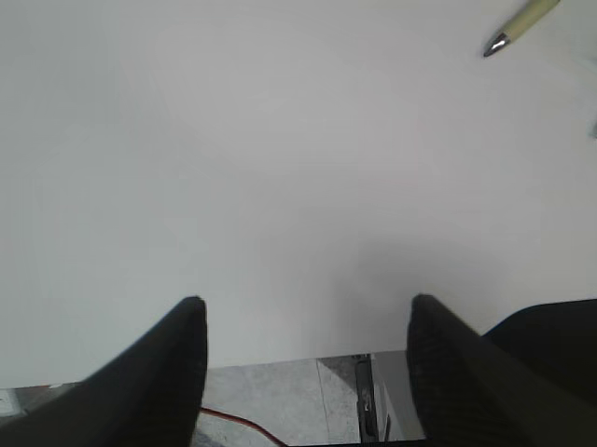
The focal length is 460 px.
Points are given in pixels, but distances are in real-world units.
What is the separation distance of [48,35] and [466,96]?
29.0 cm

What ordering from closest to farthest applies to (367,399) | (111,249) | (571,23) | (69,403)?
(69,403)
(571,23)
(111,249)
(367,399)

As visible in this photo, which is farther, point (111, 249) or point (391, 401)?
point (391, 401)

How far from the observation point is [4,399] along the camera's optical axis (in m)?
0.432

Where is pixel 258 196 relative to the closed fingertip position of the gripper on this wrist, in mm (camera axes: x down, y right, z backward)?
(-41, -31, -205)

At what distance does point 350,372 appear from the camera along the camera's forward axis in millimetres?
1244

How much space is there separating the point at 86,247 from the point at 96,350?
0.263ft

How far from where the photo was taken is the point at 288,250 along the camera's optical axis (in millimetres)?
330

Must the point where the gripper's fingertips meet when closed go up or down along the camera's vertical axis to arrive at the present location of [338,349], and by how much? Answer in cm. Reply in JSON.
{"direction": "down", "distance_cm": 7.2}

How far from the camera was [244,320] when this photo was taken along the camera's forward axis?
34.0cm

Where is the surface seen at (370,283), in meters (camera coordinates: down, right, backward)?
(0.054, 0.051, -0.329)

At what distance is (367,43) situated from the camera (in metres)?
0.307

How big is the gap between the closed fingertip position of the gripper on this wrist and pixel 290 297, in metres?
0.217

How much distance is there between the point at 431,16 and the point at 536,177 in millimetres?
128

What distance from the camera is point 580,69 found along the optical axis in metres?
0.301

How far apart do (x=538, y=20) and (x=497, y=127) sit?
0.232ft

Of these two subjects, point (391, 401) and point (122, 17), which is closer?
point (122, 17)

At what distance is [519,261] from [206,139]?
0.233m

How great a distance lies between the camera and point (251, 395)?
1272mm

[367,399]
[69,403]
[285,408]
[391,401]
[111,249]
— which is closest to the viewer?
[69,403]

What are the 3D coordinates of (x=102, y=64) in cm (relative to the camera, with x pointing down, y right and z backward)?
(-10.0, -13.7, -32.2)

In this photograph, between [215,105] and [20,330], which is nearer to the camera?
[215,105]

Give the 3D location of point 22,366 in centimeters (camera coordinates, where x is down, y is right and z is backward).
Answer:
(12.2, -21.4, -35.8)

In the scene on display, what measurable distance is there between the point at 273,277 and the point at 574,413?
272 mm

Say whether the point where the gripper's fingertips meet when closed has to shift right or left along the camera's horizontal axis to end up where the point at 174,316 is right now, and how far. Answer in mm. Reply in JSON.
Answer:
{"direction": "left", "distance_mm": 30}

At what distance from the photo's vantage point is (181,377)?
0.323ft

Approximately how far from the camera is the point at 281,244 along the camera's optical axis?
1.081 feet
